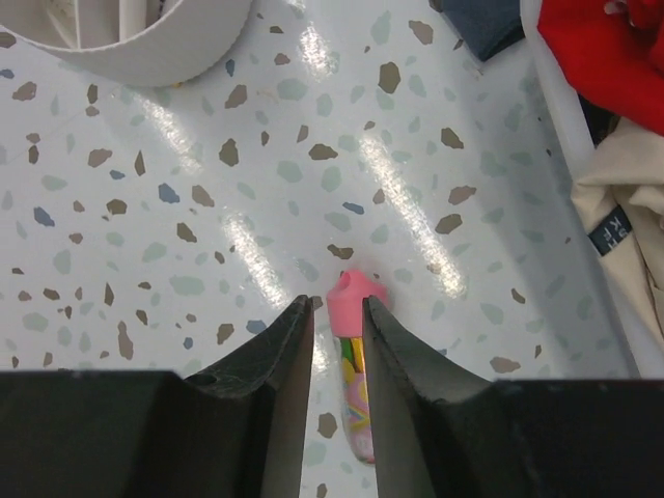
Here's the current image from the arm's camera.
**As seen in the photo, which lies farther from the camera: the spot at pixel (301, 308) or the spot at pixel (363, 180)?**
the spot at pixel (363, 180)

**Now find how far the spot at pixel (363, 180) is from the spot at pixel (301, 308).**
18.6 centimetres

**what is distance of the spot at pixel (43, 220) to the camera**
31.3 centimetres

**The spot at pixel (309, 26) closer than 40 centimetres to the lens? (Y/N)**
Y

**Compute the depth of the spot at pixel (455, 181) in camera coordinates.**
29.3 centimetres

